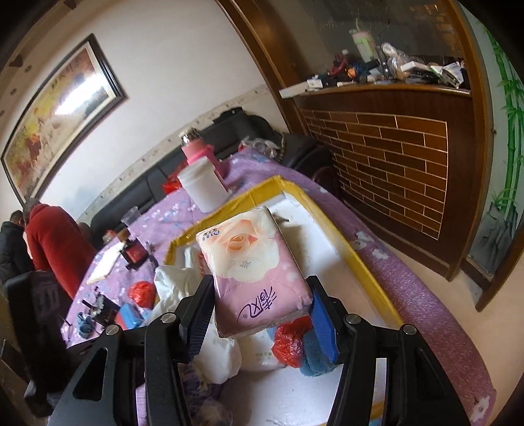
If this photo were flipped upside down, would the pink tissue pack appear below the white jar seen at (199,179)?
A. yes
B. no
B. no
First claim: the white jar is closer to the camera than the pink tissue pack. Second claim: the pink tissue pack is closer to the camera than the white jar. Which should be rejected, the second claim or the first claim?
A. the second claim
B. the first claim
B. the first claim
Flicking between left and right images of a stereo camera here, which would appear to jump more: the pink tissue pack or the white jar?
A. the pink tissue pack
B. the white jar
A. the pink tissue pack
